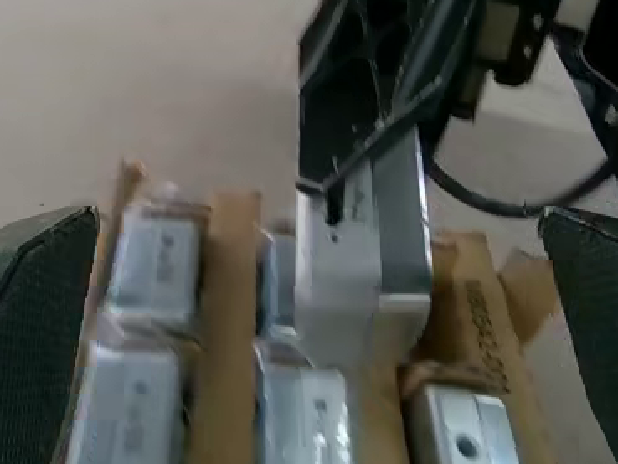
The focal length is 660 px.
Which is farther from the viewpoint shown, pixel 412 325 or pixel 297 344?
pixel 297 344

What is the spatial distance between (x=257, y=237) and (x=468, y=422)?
0.278 feet

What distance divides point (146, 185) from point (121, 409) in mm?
81

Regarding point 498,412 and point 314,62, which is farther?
point 498,412

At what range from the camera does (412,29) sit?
0.118 metres

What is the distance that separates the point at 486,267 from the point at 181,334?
0.366 ft

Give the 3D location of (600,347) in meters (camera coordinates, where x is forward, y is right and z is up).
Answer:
(0.089, 0.037, -0.015)

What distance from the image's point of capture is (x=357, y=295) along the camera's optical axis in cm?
13.0

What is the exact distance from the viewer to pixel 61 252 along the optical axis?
8.4cm

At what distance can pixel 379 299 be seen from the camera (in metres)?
0.130

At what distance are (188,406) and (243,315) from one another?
1.28 inches

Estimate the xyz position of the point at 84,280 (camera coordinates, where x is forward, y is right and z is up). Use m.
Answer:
(0.094, -0.032, -0.007)

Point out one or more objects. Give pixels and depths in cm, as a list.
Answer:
- screw socket (471, 456): 18.3 cm

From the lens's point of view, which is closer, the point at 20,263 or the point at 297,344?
the point at 20,263

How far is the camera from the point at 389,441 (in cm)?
19.0

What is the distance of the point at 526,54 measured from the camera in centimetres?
15.9

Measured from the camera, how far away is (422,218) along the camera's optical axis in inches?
5.26

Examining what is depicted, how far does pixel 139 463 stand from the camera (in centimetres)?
16.0
